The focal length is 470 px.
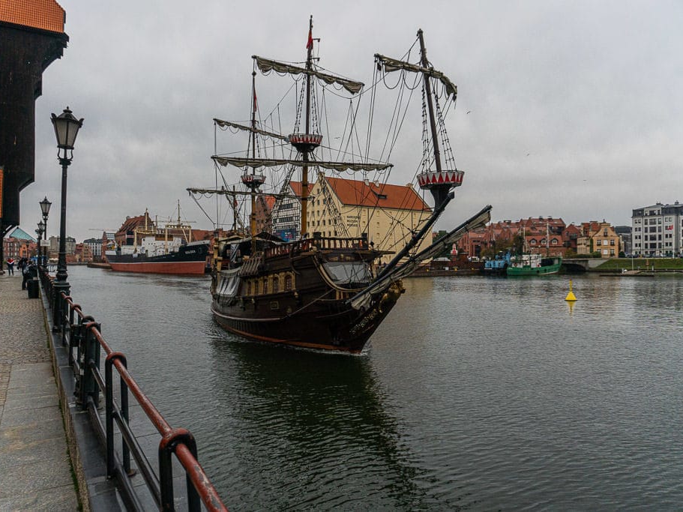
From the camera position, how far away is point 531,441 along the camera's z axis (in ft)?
33.4

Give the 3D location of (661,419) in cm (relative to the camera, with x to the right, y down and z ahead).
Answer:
(779, 398, 1177)

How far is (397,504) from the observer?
774cm

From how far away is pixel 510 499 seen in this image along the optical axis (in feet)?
25.7

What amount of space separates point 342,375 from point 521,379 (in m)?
5.70

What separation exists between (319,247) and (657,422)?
443 inches

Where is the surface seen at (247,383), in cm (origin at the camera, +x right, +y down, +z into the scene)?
(-289, 393, 1444)

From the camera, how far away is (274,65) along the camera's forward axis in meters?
28.3

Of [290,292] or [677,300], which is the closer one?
[290,292]

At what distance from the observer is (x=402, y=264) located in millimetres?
16003

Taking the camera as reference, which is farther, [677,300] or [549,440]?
[677,300]

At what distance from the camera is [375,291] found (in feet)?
55.7

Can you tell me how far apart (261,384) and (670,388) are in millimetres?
12311

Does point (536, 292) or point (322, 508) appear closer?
point (322, 508)

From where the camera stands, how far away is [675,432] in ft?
35.7

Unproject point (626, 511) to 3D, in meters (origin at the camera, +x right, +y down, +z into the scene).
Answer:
(4.52, 4.06, 7.66)

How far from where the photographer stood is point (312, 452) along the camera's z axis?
950 centimetres

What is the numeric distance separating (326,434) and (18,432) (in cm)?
632

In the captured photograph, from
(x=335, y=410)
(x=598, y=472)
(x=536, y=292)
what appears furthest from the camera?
(x=536, y=292)

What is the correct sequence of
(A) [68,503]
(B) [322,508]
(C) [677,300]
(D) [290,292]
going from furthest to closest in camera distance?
(C) [677,300]
(D) [290,292]
(B) [322,508]
(A) [68,503]

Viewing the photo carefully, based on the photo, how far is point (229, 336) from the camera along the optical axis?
22.7m

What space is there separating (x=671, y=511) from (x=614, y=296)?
43628 millimetres

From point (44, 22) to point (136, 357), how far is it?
4768cm
